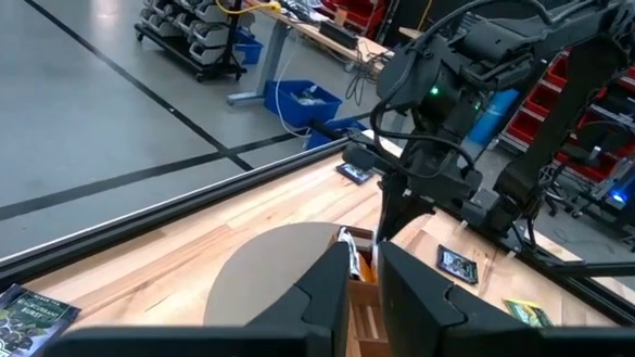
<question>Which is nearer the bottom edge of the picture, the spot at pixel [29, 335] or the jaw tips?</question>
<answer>the spot at pixel [29, 335]</answer>
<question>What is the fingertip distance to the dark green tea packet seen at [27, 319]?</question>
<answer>0.353 meters</answer>
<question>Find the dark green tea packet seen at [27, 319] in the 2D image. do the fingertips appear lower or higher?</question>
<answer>higher</answer>
